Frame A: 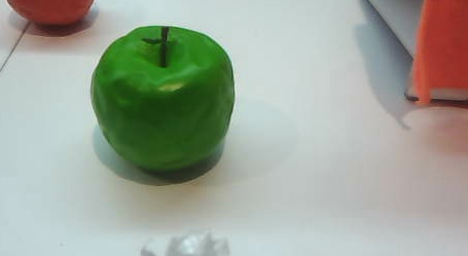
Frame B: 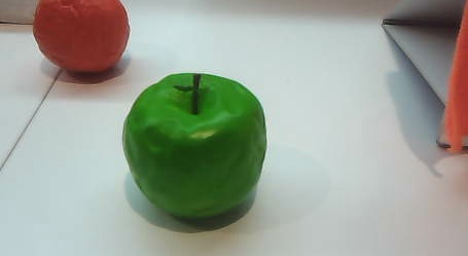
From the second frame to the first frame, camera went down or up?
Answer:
down
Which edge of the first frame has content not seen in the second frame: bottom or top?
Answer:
bottom
